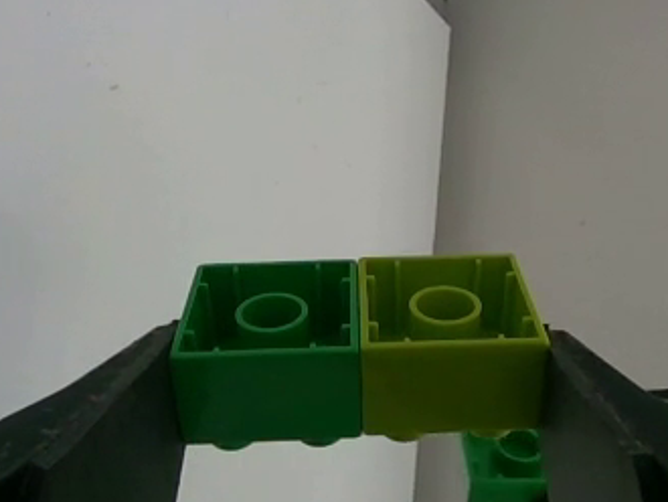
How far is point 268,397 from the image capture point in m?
0.136

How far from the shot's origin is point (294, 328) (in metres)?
0.141

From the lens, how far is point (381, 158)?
0.718 meters

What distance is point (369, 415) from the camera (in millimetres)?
138

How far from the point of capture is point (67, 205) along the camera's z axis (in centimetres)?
38.2

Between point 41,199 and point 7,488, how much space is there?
308mm

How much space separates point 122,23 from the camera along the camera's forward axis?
40.8 centimetres

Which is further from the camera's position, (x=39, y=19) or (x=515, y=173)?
(x=515, y=173)

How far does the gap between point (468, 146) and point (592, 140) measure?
5.50 inches

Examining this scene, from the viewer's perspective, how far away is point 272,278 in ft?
0.512

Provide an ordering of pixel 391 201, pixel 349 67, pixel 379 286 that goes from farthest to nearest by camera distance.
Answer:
1. pixel 391 201
2. pixel 349 67
3. pixel 379 286

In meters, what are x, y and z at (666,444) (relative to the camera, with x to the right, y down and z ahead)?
(0.037, 0.021, 0.085)

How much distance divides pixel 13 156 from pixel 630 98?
67.5 centimetres

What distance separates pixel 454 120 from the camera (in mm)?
916

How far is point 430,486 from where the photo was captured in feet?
2.936

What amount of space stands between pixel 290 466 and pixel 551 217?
430 millimetres

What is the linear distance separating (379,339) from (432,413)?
21 mm

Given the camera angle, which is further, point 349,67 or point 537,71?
point 537,71

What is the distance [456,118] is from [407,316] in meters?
0.799

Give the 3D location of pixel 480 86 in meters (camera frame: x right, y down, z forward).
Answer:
(0.170, -0.191, 0.906)

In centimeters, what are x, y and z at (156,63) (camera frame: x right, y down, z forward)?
(-9.4, -10.1, 43.4)

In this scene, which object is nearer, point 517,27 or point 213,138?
point 213,138

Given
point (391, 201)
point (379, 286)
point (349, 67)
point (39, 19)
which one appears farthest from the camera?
point (391, 201)
